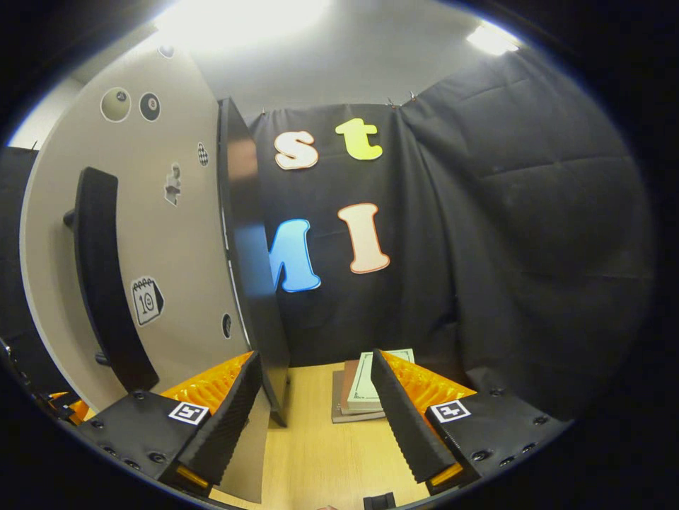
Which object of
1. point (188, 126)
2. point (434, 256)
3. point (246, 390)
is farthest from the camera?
point (434, 256)

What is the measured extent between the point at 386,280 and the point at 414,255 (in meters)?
0.144

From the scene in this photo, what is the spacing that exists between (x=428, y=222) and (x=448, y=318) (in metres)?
0.399

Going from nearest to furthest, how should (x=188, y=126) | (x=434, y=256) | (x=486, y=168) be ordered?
1. (x=188, y=126)
2. (x=486, y=168)
3. (x=434, y=256)

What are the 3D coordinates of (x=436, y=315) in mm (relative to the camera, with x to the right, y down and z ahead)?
(356, 242, 738)

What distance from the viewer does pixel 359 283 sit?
0.780 meters

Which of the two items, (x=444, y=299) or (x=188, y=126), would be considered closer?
(x=188, y=126)

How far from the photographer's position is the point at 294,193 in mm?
802

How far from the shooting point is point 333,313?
2.511 ft

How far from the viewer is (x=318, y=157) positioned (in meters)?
0.830

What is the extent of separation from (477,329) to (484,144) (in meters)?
0.699

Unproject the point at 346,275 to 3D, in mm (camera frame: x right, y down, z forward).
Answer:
(27, 82, 781)

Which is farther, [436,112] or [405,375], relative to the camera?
[436,112]

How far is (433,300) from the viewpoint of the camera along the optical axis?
744mm

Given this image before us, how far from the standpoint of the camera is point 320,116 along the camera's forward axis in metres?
0.870

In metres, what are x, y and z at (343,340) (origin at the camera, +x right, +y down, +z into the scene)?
(0.020, 0.346, 0.759)

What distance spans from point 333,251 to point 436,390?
2.331ft

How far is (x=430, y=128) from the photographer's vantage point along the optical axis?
28.44 inches

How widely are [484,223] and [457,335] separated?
1.459ft

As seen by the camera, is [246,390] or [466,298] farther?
[466,298]

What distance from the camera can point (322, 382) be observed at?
59.4cm

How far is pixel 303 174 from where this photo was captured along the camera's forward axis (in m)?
0.815

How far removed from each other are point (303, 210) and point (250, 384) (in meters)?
0.747
